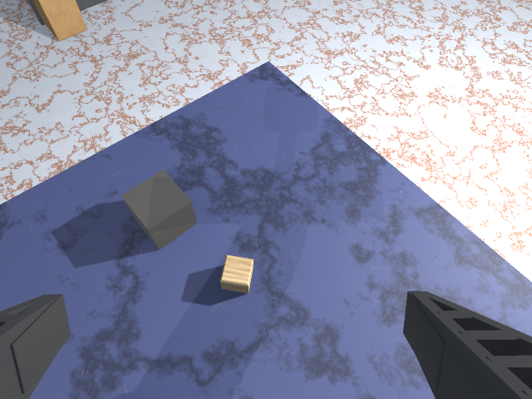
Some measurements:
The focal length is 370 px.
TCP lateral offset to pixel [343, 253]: right by 9.5 centimeters
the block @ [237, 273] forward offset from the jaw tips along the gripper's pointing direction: 22.4 centimeters
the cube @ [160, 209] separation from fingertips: 27.0 centimeters
